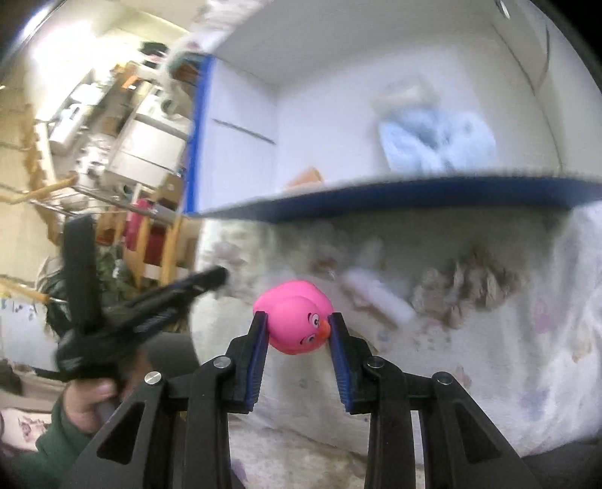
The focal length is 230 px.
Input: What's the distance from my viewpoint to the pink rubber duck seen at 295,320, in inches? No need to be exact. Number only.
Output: 5
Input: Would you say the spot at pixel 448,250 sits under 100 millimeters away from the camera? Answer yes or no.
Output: no
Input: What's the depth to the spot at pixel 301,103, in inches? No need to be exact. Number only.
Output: 10
